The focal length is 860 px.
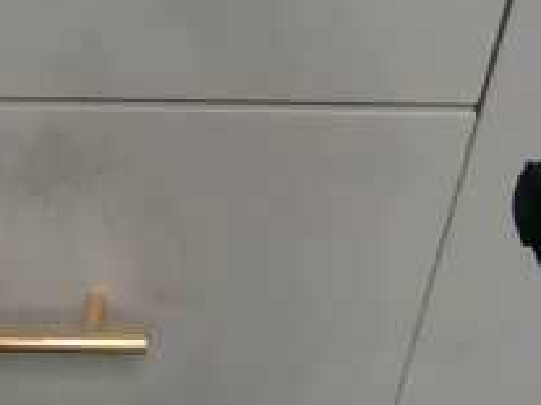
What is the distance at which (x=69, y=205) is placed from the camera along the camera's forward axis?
1.137 feet

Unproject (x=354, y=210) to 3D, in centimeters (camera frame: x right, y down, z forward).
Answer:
(3.3, 0.4, 36.0)

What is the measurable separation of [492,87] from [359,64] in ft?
0.164

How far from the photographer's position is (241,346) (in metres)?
0.416

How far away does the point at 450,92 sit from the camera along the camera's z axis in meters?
0.324

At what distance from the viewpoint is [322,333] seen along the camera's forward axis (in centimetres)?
41.4

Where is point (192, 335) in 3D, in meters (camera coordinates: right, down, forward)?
(-0.038, 0.064, 0.409)

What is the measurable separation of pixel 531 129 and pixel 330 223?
0.085m

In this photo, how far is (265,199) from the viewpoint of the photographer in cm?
35.3

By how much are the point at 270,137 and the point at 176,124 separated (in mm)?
36

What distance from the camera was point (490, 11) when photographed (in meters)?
0.301

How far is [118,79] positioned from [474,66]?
126 mm

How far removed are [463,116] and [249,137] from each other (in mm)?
79

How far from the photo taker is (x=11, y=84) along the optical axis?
0.306 meters

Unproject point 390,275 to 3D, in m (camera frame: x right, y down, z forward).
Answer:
(0.051, 0.033, 0.390)

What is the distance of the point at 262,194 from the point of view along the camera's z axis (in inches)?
13.79

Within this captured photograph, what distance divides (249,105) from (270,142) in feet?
0.061

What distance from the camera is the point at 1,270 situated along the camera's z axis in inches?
14.54
